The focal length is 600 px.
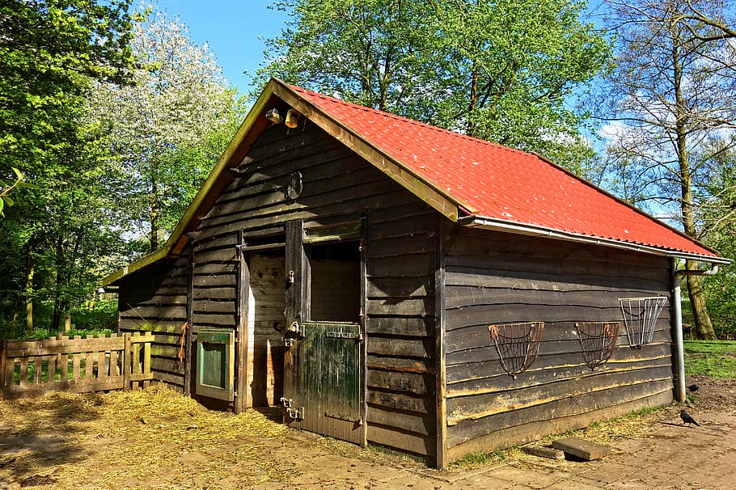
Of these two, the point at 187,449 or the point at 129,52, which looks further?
the point at 129,52

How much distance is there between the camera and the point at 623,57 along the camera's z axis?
13.9 m

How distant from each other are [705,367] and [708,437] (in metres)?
7.66

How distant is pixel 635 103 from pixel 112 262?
874 inches

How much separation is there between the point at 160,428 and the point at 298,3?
71.4 ft

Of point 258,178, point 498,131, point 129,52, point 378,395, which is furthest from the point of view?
point 498,131

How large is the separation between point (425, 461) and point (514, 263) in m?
2.57

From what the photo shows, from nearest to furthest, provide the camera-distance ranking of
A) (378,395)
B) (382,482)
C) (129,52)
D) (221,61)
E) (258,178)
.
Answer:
(382,482) < (378,395) < (258,178) < (129,52) < (221,61)

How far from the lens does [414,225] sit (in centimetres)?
679

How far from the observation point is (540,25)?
2181 cm

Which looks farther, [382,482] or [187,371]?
[187,371]

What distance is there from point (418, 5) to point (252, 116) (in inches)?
702

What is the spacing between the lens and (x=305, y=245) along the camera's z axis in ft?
27.3

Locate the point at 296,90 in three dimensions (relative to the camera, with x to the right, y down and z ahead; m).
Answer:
(-0.99, -2.12, 8.23)

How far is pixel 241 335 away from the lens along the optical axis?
9.48 m

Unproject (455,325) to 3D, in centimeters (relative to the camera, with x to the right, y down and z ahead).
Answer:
(95, 87, 648)

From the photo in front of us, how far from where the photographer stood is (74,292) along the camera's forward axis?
22000mm

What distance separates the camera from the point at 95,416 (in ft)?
30.2

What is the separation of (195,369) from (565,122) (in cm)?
1722

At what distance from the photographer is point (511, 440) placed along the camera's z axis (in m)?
7.00

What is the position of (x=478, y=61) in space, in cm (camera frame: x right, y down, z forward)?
(400, -667, 2166)

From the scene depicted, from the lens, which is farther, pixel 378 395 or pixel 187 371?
pixel 187 371

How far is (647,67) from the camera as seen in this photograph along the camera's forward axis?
1354cm
